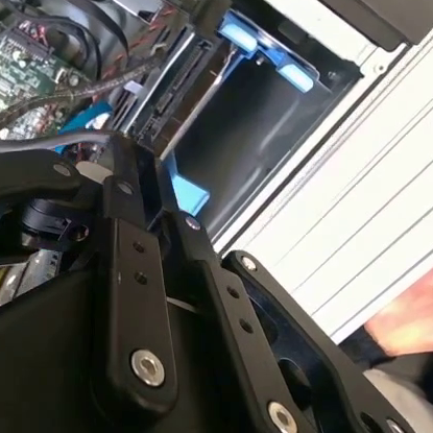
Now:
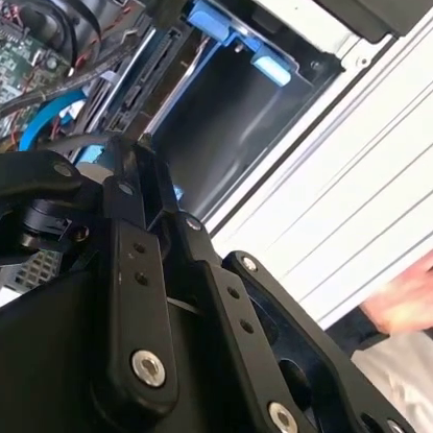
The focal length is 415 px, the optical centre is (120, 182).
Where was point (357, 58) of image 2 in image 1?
[374, 65]
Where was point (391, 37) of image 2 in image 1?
[405, 45]
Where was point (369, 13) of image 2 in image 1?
[385, 24]
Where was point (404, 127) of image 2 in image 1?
[408, 142]
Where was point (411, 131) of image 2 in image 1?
[415, 146]
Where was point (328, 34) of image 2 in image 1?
[348, 43]
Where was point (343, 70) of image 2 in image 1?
[362, 76]
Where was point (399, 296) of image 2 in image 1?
[407, 314]
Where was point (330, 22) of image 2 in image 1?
[349, 32]
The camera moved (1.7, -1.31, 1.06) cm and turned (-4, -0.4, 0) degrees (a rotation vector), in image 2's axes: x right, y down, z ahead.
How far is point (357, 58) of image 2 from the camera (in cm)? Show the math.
Same point in image 1: (374, 65)
Lens distortion: small
Without the rotation = (374, 65) rotated by (4, 0.4, 0) degrees = (384, 32)
Parallax in x = 384 - 357 = 27 px
Pixels from centre = 384 - 120 = 264 px
Depth = (focal length · move right - pixels from centre · move ahead) / parallax = (415 · 1.7 - 264 · 1.06) / 27 = (705.5 - 279.84) / 27 = 425.66 / 27 = 15.8 cm
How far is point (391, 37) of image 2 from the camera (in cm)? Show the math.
Same point in image 1: (405, 45)
Lens distortion: too large to triangulate
Depth by eye ≈ 14.6 cm
